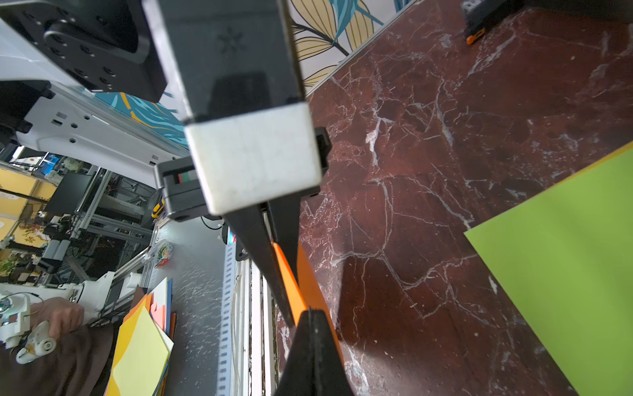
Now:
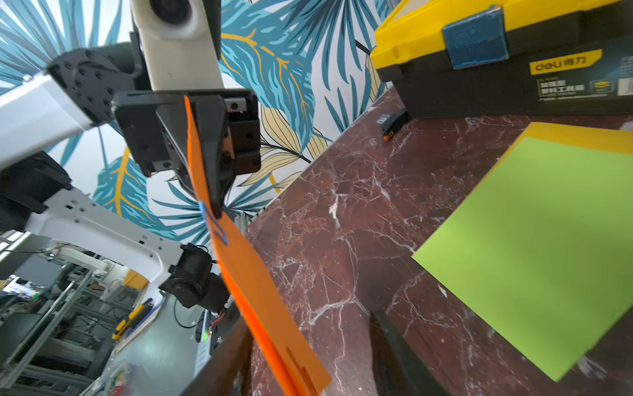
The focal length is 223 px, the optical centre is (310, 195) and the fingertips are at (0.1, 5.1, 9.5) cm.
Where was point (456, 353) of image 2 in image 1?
[488, 351]
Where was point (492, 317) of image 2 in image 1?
[548, 336]
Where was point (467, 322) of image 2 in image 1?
[512, 328]
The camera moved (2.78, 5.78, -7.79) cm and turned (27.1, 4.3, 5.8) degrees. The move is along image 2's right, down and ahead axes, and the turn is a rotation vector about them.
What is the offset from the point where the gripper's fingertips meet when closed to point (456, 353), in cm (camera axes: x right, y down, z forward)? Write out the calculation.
Match in image 1: (488, 351)
Lens distortion: small
Corrected for the turn = (488, 351) rotated by (-27.1, -4.3, -5.8) degrees = (593, 543)
Parallax in y = 543 − 353 = 190 px
Pixels from centre = 543 − 195 = 348 px
Depth = (focal length × move down − pixels from centre × move ahead) / parallax = (223 × 5.78 − 348 × (-7.79)) / 190 = (1288.94 − (-2710.92)) / 190 = 3999.86 / 190 = 21.1 cm
Right of the camera ≈ 13.9 cm
Down from the camera ≈ 14.0 cm
Offset = (right, down, depth) − fingertips = (13.9, 14.0, 21.1) − (0.1, 5.1, 9.5) = (13.8, 8.9, 11.6) cm
Between the fingers? no
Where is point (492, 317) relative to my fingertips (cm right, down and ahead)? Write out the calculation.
Match in image 1: (548, 336)
Lens distortion: small
Corrected for the turn = (548, 336) rotated by (-27.1, -4.3, -5.8) degrees = (653, 490)
Parallax in y = 490 − 317 = 173 px
Pixels from centre = 490 − 195 = 295 px
Depth = (focal length × move down − pixels from centre × move ahead) / parallax = (223 × 5.78 − 295 × (-7.79)) / 173 = (1288.94 − (-2298.05)) / 173 = 3586.99 / 173 = 20.7 cm
Right of the camera ≈ 17.0 cm
Down from the camera ≈ 10.6 cm
Offset = (right, down, depth) − fingertips = (17.0, 10.6, 20.7) − (0.1, 5.1, 9.5) = (16.9, 5.5, 11.2) cm
Between the fingers? no
